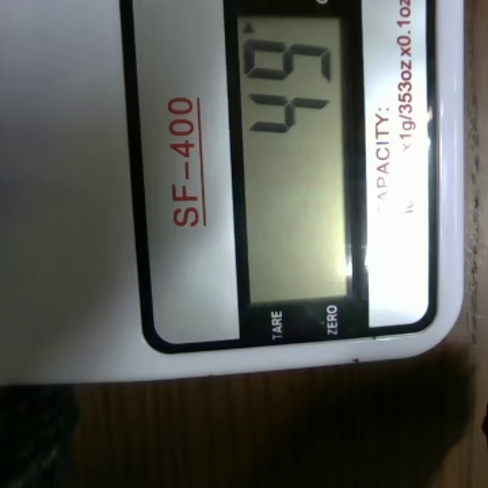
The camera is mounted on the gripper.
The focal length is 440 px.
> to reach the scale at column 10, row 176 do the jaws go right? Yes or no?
No
